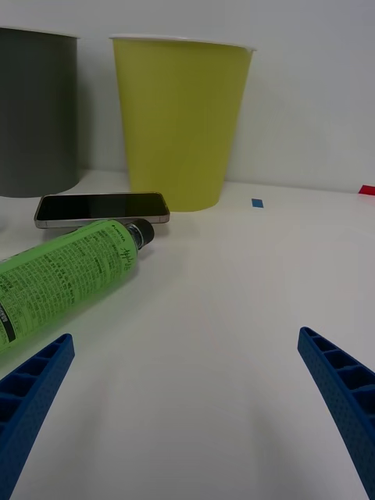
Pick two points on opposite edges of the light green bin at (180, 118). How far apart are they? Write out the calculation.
True size ≈ 17.0 cm
Edge pixels: (121, 119), (234, 132)
Size in the image = √((234 - 121)² + (132 - 119)²) = 114 px
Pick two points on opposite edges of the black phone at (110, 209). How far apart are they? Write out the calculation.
True size ≈ 16.3 cm
Edge pixels: (35, 212), (168, 208)
Size in the image = √((168 - 35)² + (212 - 208)²) = 133 px
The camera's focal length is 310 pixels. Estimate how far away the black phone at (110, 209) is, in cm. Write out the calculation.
Distance from the camera = focal length × true size / size in the image = 310 × 16.3 / 133 = 38.0 cm
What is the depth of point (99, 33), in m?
0.514
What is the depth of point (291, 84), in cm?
53.5
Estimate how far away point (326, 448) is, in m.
0.196
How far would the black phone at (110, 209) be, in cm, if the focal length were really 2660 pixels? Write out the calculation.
Distance from the camera = focal length × true size / size in the image = 2660 × 16.3 / 133 = 326.0 cm
